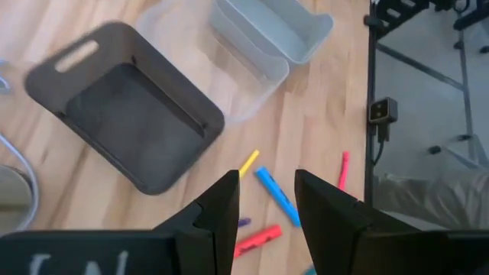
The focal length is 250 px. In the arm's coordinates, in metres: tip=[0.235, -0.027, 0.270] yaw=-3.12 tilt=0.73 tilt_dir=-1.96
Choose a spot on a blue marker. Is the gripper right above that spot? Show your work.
Blue marker: pixel (276, 194)
Spot straight below the gripper: (190, 207)
Error right in the picture ≈ 0.131 m
Error up in the picture ≈ 0.021 m
Picture right, in the arm's axes = (cos(yaw), sin(yaw)) = (cos(-3.12), sin(-3.12)) = (-1.000, -0.022)
Picture up, in the arm's axes = (-sin(yaw), cos(yaw)) = (0.022, -1.000)
Move = error right × picture right + error up × picture up = 0.131 × (-1.000, -0.022) + 0.021 × (0.022, -1.000) = (-0.131, -0.024) m
Target = tip + move = (0.235, -0.027) + (-0.131, -0.024) = (0.104, -0.051) m
Length of the move = √((-0.131)² + (-0.024)²) = 0.133 m
Lined up (within 0.02 m)? 0.133 ≥ 0.02, so no
